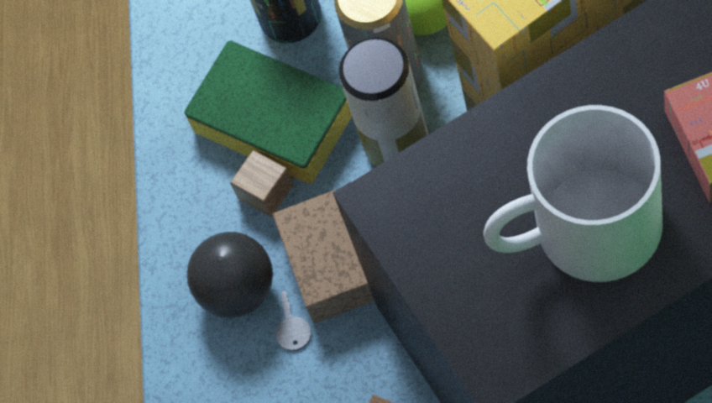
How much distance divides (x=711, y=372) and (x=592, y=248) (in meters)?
0.25

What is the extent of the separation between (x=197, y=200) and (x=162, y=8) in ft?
0.60

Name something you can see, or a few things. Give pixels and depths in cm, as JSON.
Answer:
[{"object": "ball", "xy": [229, 274], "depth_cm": 154.6}, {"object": "can", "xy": [382, 97], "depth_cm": 151.3}]

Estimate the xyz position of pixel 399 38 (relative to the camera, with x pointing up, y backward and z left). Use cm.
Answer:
(12.5, -156.9, -3.3)

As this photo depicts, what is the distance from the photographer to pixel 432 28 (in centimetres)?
164.8

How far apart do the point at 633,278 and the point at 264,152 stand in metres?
0.40

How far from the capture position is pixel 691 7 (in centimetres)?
140.9

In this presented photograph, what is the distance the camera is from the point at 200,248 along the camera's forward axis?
5.133ft

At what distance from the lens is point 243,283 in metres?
1.55

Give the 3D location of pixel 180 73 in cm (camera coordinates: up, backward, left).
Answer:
(10.6, -169.9, 14.5)

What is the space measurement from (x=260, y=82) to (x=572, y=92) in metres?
0.33

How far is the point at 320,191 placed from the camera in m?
1.63

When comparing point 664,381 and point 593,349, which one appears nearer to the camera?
point 593,349

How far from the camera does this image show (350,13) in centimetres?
154.3

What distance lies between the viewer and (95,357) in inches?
103.56

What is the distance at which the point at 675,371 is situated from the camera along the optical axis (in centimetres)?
144.5

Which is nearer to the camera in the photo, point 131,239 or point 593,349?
point 593,349

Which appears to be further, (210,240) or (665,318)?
(210,240)
